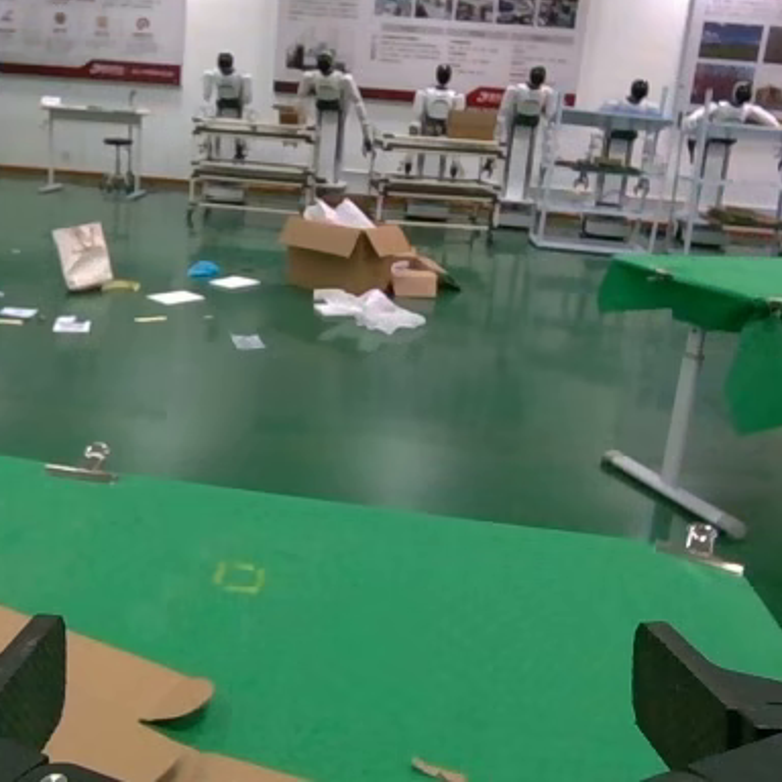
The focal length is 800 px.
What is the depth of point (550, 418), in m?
3.06
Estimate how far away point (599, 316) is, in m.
4.36
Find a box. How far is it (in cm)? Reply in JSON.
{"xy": [330, 257], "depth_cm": 453.5}
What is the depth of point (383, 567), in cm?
68.3
